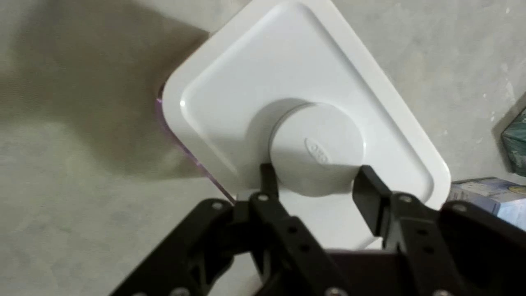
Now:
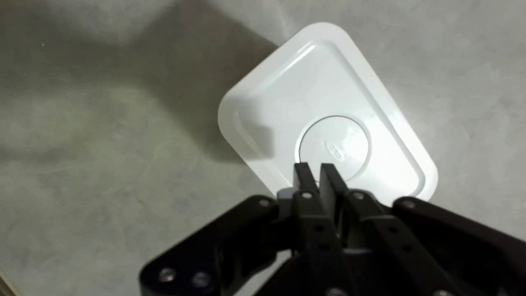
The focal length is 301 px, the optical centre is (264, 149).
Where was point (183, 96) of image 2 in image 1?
[86, 91]
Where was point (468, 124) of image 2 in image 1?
[392, 66]
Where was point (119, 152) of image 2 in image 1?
[17, 178]
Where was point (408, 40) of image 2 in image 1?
out of view
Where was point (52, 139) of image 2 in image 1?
out of view
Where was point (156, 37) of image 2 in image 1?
[26, 20]
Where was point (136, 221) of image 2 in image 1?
[65, 254]
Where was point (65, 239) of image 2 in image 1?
out of view
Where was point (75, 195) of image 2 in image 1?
out of view
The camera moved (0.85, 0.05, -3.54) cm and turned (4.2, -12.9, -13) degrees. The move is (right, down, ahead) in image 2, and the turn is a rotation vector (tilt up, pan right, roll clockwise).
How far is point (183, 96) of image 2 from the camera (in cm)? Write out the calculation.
Same point in image 1: (86, 91)
Lens distortion: small
With the camera's turn undone = (86, 91) rotated by (-4.2, 12.9, 13) degrees = (182, 91)
Shift in y = 91 - 96 = -5 px, too small to triangulate
Estimated depth ≈ 34.6 cm
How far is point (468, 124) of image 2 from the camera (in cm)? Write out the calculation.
Same point in image 1: (392, 66)
Lens distortion: small
With the camera's turn undone = (392, 66) rotated by (-4.2, 12.9, 13) degrees = (495, 122)
Shift in x = 495 - 468 = 27 px
Pixels from centre = 495 - 264 = 231 px
Depth = (focal length × move right - pixels from centre × move ahead) / shift = (301 × 0.85 - 231 × (-3.54)) / 27 = (255.85 - (-817.74)) / 27 = 1073.59 / 27 = 39.8 cm
